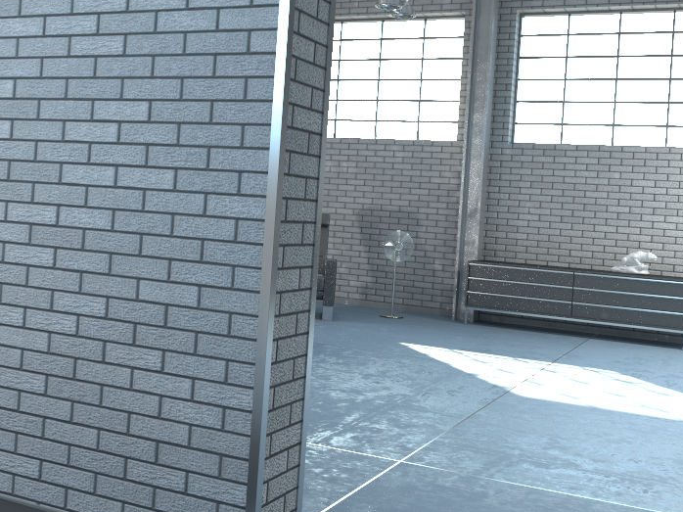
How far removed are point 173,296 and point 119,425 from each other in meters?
0.47

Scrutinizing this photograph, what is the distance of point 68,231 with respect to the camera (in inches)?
115

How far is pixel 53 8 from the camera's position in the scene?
2935 millimetres

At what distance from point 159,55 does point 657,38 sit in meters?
7.70

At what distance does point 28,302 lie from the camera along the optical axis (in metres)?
3.00

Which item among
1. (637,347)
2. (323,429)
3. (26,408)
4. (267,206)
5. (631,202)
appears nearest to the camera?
(267,206)

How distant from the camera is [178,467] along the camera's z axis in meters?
2.74

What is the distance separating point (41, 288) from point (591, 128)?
765 centimetres

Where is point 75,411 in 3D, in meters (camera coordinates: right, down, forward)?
(-0.88, 0.51, 2.92)

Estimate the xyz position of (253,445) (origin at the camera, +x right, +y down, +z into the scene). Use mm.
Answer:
(-261, 564, 2620)

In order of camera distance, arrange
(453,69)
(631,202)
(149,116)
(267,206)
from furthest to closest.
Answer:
(453,69), (631,202), (149,116), (267,206)

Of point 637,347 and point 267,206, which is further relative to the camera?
point 637,347

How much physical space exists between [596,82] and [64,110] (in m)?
7.63

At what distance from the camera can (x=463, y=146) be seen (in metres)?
9.87

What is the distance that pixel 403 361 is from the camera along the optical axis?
674cm

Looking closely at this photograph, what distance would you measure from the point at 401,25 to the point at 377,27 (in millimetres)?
320

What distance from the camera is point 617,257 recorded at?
30.1ft

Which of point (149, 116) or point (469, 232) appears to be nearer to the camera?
point (149, 116)

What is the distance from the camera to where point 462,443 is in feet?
14.5

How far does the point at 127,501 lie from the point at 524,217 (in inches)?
291

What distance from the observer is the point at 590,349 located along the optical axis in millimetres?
8056

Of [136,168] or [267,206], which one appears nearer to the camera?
[267,206]

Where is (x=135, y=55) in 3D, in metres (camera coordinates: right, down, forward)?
(-0.67, -0.65, 2.79)
